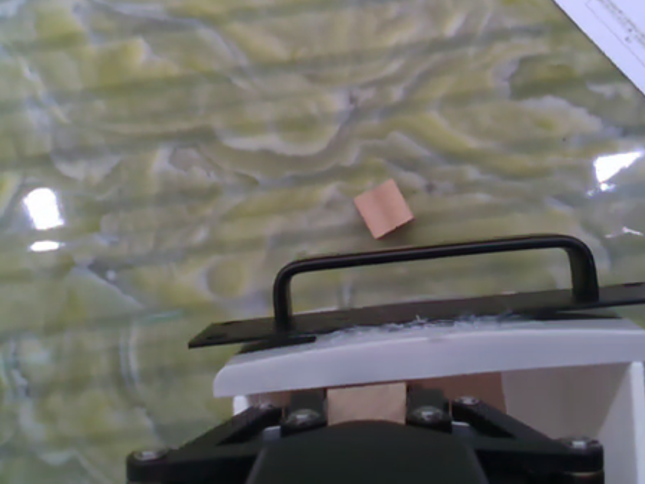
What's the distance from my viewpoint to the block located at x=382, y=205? 42.1 cm.
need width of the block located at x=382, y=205 My estimate is 2.9 cm.
